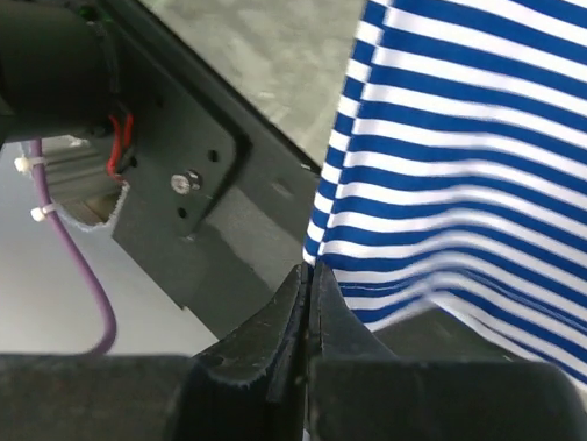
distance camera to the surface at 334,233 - 16.5 cm
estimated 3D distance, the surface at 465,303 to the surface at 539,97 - 8.4 cm
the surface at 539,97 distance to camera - 14.5 cm
